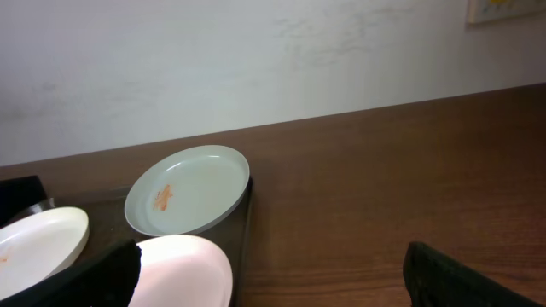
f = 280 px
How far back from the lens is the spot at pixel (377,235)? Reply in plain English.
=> The depth is 30.2 centimetres.
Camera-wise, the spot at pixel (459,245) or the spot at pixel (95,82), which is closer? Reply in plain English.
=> The spot at pixel (459,245) sits closer.
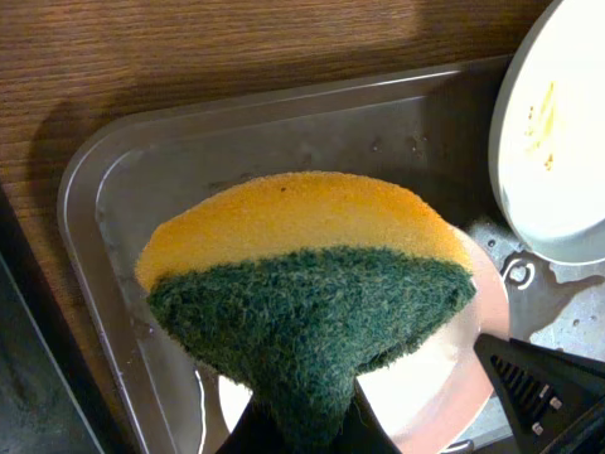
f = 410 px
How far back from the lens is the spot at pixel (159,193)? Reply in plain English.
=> The depth is 21.0 centimetres.
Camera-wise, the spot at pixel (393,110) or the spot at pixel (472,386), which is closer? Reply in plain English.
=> The spot at pixel (393,110) sits closer.
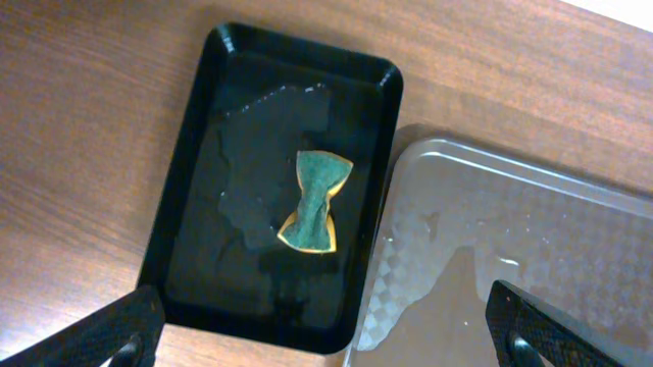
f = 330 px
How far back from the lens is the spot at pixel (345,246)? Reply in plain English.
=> The depth is 32.9 centimetres.
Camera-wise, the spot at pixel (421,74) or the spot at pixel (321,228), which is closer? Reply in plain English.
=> The spot at pixel (321,228) sits closer.
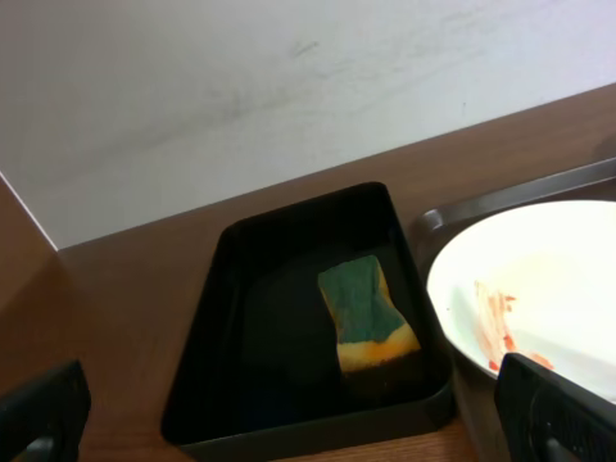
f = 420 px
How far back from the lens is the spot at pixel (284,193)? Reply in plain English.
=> The depth is 60.6 centimetres.
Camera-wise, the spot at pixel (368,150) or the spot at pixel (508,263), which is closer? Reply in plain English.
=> The spot at pixel (508,263) sits closer.
